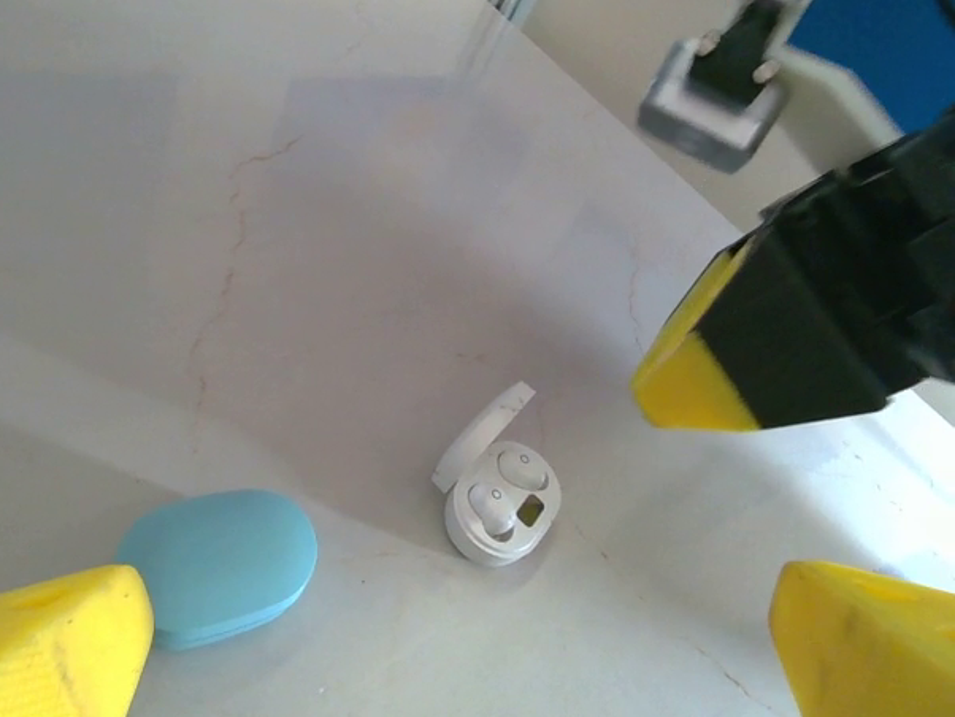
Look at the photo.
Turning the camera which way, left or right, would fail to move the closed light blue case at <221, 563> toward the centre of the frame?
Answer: Right
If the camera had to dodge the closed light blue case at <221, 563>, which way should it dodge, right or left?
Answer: Right
